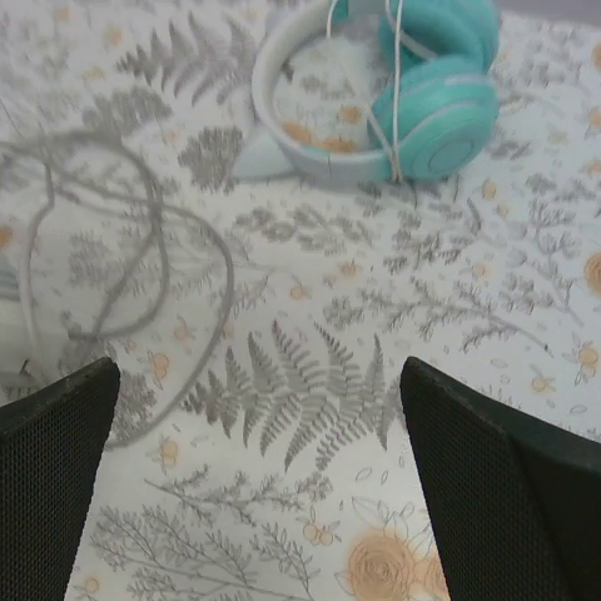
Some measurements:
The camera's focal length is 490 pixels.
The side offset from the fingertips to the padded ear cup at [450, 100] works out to 12.2 cm to the right.
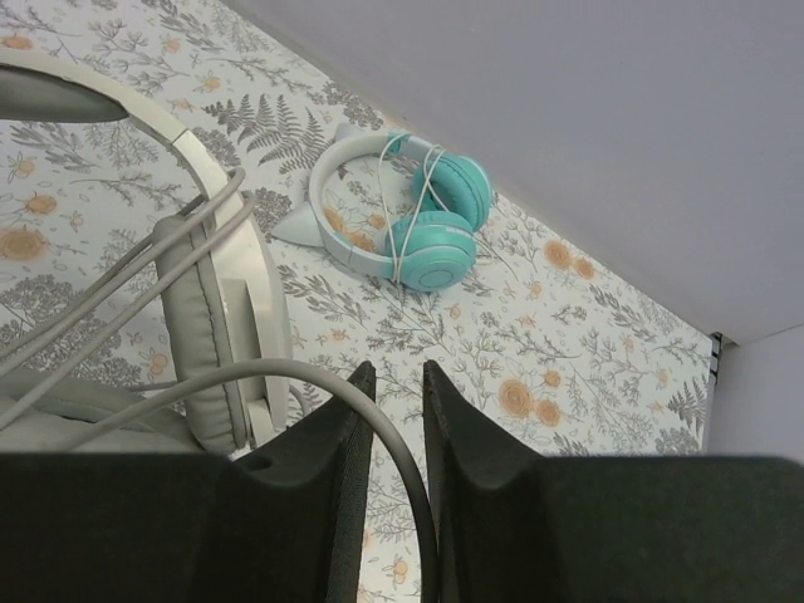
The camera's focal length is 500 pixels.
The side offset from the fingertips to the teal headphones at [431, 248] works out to 2.6 cm to the right.
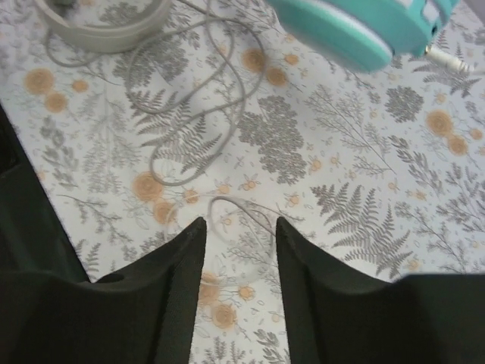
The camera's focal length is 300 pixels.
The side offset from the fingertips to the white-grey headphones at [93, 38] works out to 19.3 cm to the left.
